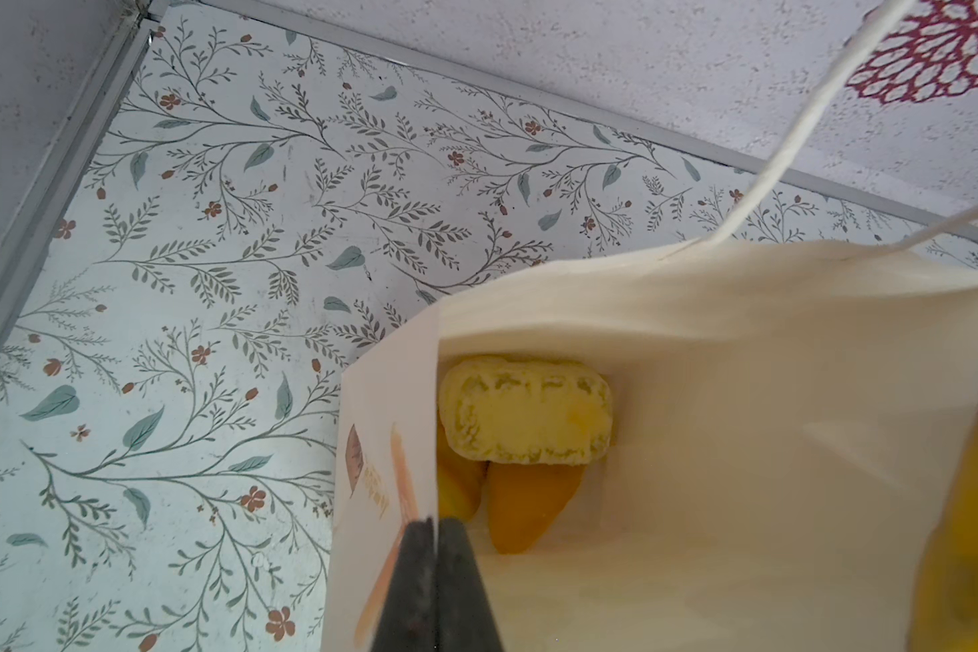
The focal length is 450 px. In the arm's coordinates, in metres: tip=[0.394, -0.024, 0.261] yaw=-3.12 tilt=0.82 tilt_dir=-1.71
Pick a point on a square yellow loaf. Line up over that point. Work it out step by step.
Square yellow loaf: pixel (523, 410)
Where the gripper would land: (372, 486)
Offset right in the image ~ 0.066 m
Offset up in the image ~ 0.038 m
Image right, in the arm's axes = (cos(yaw), sin(yaw)) = (cos(-3.12), sin(-3.12)) = (-1.000, -0.022)
Image up, in the arm's axes = (-sin(yaw), cos(yaw)) = (0.022, -1.000)
Move = offset right * image right + offset up * image up = 0.066 * (-1.000, -0.022) + 0.038 * (0.022, -1.000) = (-0.065, -0.039) m
Goal = tip + move = (0.394, -0.024) + (-0.065, -0.039) = (0.329, -0.063) m
Distance to move = sqrt((-0.065)**2 + (-0.039)**2) = 0.076 m
Lined up before moving (within 0.02 m)? 0.076 >= 0.02, so no
